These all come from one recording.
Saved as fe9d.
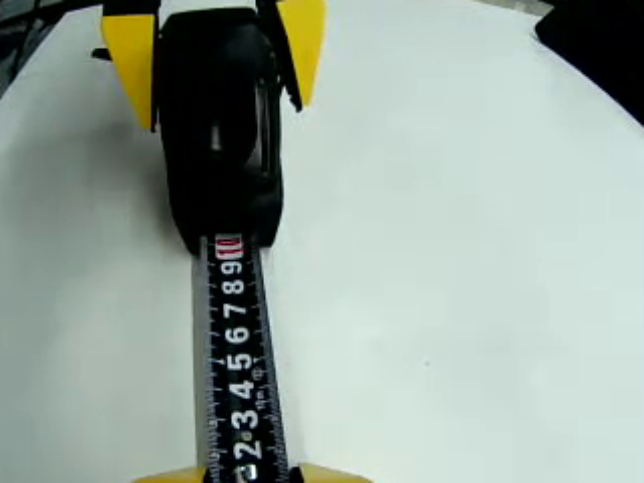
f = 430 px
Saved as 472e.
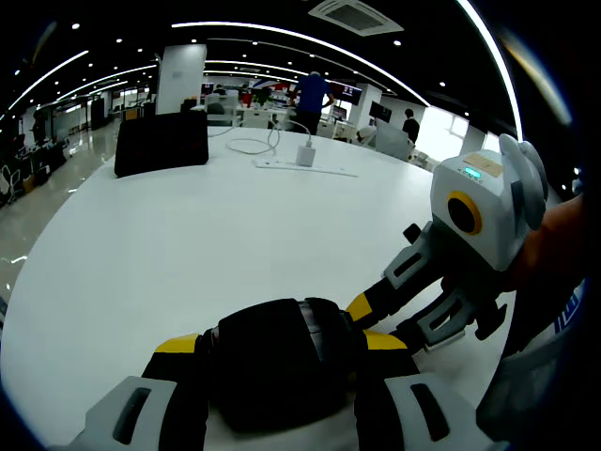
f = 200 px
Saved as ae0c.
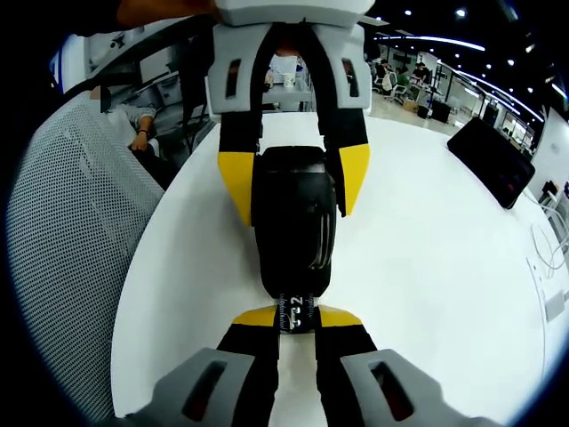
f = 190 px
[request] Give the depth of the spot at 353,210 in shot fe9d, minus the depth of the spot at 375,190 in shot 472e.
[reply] -28.2 cm
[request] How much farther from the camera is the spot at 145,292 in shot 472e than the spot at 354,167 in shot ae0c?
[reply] 4.1 cm
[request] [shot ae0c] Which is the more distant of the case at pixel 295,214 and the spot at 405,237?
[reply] The spot at 405,237
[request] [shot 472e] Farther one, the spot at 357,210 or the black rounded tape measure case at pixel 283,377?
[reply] The spot at 357,210
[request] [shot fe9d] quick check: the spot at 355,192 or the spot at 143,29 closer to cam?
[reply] The spot at 143,29
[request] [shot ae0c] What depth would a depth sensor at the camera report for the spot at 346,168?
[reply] 10.5 cm
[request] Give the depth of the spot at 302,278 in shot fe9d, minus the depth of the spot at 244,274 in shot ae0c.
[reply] 2.8 cm
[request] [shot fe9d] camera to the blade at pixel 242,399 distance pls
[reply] 12.6 cm
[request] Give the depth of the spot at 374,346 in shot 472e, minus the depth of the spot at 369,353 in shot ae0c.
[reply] 2.8 cm
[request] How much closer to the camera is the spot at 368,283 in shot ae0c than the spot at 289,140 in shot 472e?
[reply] 61.6 cm
